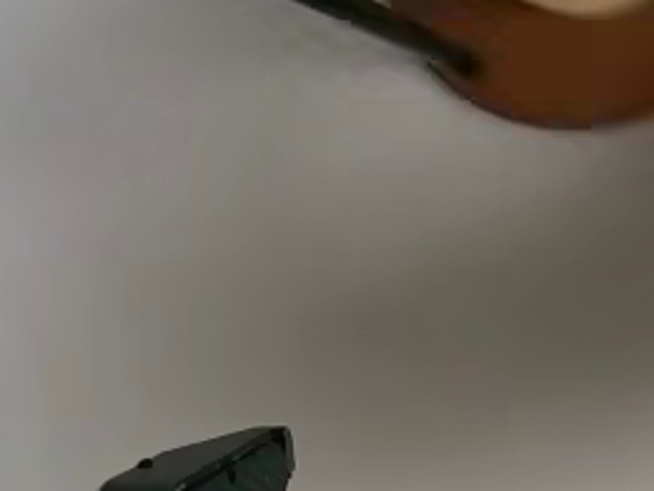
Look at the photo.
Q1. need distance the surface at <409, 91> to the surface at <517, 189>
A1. Roughly 0.038 meters

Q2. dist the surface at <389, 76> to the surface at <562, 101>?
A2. Roughly 0.046 meters

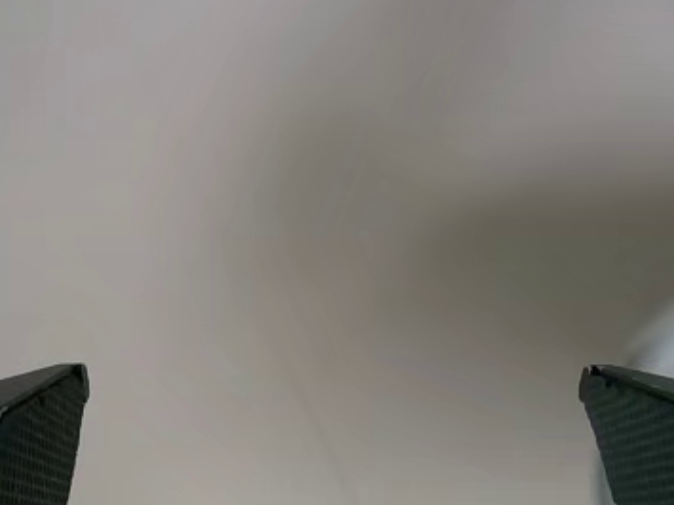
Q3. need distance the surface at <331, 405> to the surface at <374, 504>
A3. Roughly 0.045 meters

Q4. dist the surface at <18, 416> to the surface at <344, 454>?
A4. Roughly 0.256 meters

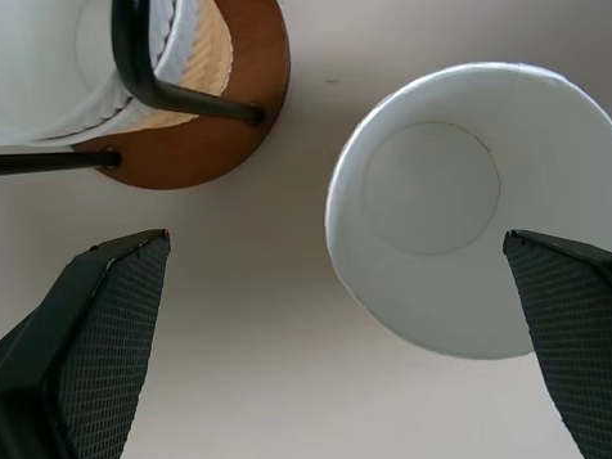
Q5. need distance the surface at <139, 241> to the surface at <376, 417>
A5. Roughly 0.174 meters

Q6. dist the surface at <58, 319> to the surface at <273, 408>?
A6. Roughly 0.183 meters

